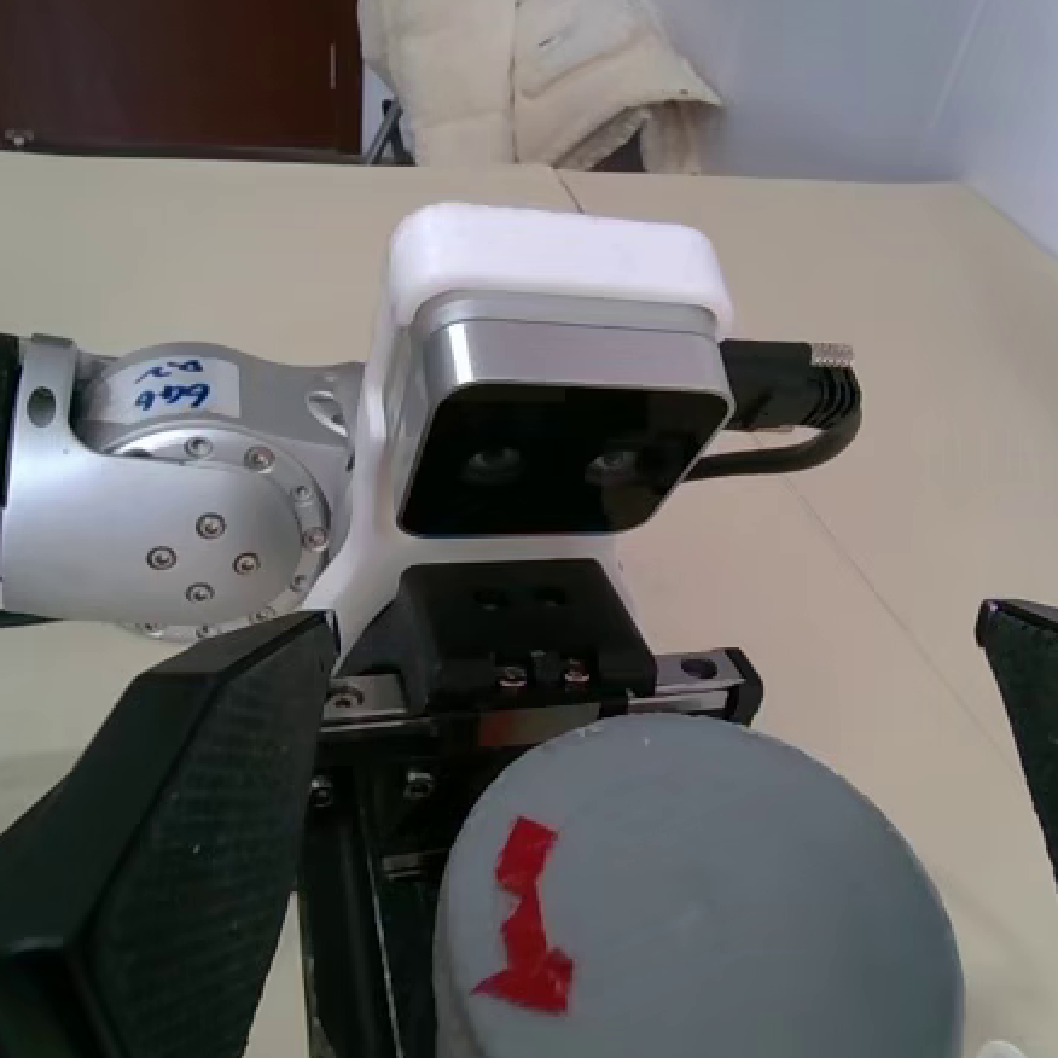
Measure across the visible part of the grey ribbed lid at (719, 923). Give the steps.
Actual span ~ 4.4 cm
Edge pixels: (436, 923), (950, 923)
Span in the image = 950 - 436 = 514 px
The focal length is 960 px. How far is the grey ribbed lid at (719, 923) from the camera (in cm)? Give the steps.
Depth = focal length * actual span / span in the image = 960 * 4.4 / 514 = 8.2 cm
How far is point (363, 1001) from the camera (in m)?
0.118
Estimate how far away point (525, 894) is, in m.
0.078
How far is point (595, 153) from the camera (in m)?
1.133
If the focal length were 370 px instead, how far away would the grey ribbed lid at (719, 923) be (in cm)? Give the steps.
Depth = focal length * actual span / span in the image = 370 * 4.4 / 514 = 3.2 cm
